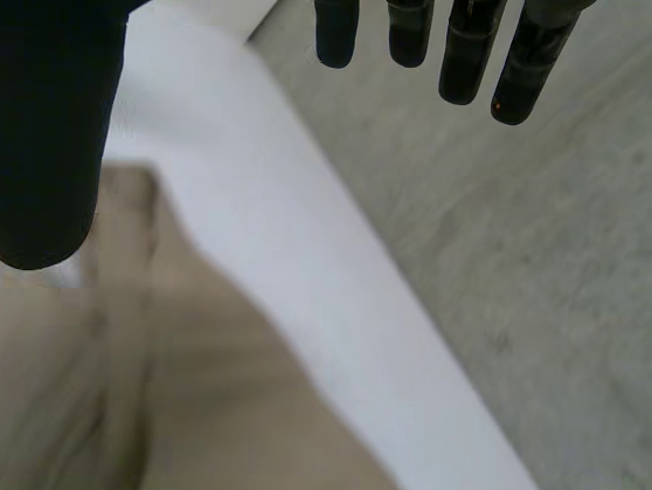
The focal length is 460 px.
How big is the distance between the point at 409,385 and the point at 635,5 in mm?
569

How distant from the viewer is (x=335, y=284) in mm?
575

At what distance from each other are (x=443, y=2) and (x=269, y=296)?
22.86 inches

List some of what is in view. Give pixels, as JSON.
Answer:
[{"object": "shorts", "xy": [124, 394]}]

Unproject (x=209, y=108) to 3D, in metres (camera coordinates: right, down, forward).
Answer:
(-0.165, -0.194, 0.643)

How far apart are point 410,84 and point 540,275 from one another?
0.369 metres

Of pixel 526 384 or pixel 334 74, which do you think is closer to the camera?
pixel 526 384

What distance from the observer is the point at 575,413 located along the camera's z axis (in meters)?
0.607

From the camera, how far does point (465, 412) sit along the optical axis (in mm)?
609

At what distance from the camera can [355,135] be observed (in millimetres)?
820

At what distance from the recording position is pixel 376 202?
0.789m

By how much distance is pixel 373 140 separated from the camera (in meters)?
0.799

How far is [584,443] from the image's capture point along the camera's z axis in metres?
0.599

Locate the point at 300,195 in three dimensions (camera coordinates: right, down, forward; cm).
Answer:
(-3.7, -7.2, 67.5)

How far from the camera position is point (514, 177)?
26.17 inches

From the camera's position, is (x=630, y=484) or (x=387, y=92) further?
(x=387, y=92)

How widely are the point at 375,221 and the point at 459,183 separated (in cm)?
15.5
